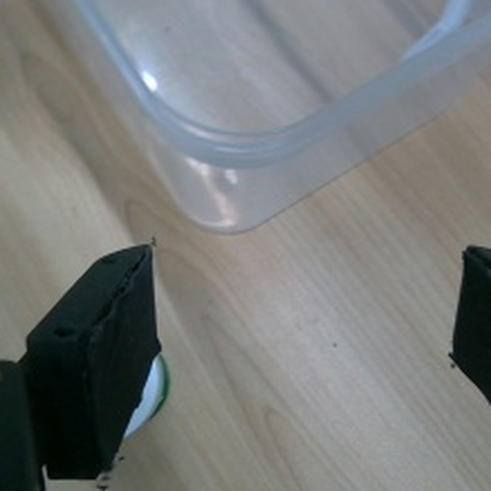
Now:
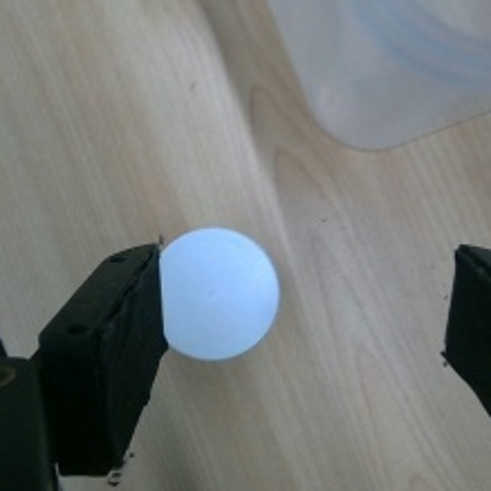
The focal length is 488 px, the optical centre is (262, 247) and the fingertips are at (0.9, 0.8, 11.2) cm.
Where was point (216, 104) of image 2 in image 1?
[96, 220]
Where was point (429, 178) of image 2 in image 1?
[295, 244]
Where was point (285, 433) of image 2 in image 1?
out of view
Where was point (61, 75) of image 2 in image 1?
out of view
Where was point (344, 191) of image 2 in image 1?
[223, 272]
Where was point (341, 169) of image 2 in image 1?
[217, 253]
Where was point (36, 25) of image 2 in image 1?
out of view
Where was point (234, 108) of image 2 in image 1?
[113, 221]
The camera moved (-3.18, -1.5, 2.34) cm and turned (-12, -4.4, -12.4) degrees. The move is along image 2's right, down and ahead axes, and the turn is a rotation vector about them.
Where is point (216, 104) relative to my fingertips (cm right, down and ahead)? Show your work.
Match in image 1: (96, 220)
Lens distortion: small
Corrected for the turn = (96, 220) rotated by (12, 4.4, 12.4) degrees = (152, 85)
Shift in x = 152 - 216 = -64 px
Pixels from centre = 152 - 262 = -110 px
Depth = (focal length * move right - pixels from centre * move ahead) / shift = (488 * (-3.18) - (-110) * 2.34) / (-64) = (-1551.84 - (-257.4)) / (-64) = -1294.44 / (-64) = 20.2 cm
Right of the camera = (x - centre x) * depth / focal length = (216 - 262) * 20.2 / 488 = -1.9 cm
Down from the camera = (y - centre y) * depth / focal length = (104 - 247) * 20.2 / 488 = -5.9 cm
From the fingertips = (right, down, depth) - fingertips = (-1.9, -5.9, 20.2) - (0.9, 0.8, 11.2) = (-2.8, -6.7, 9.0) cm
Between the fingers? no
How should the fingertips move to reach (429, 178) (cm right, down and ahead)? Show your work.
Match in image 1: (295, 244)
Lens distortion: small
Corrected for the turn = (295, 244) rotated by (12, 4.4, 12.4) degrees = (345, 152)
Shift in x = 345 - 429 = -84 px
Pixels from centre = 345 - 262 = 83 px
Depth = (focal length * move right - pixels from centre * move ahead) / shift = (488 * (-3.18) - 83 * 2.34) / (-84) = (-1551.84 - 194.22) / (-84) = -1746.06 / (-84) = 20.8 cm
Right of the camera = (x - centre x) * depth / focal length = (429 - 262) * 20.8 / 488 = 7.1 cm
Down from the camera = (y - centre y) * depth / focal length = (178 - 247) * 20.8 / 488 = -2.9 cm
From the fingertips = (right, down, depth) - fingertips = (7.1, -2.9, 20.8) - (0.9, 0.8, 11.2) = (6.2, -3.7, 9.6) cm
Between the fingers? no
